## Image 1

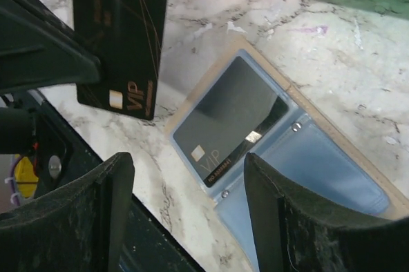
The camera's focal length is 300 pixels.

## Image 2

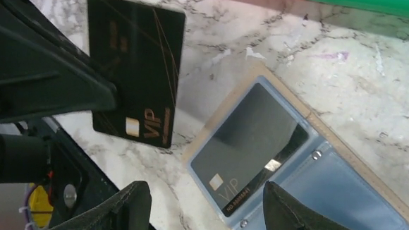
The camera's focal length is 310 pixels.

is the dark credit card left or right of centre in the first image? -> Left.
